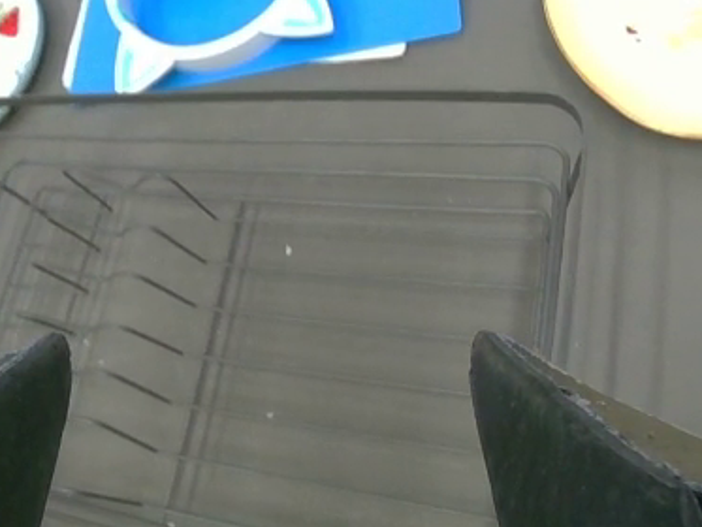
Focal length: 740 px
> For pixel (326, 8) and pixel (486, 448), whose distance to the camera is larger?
Pixel (326, 8), by depth.
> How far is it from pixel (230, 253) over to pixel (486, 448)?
Approximately 14.4 in.
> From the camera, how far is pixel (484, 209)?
I'd estimate 17.9 in.
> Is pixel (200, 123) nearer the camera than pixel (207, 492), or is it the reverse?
Pixel (207, 492) is closer to the camera.
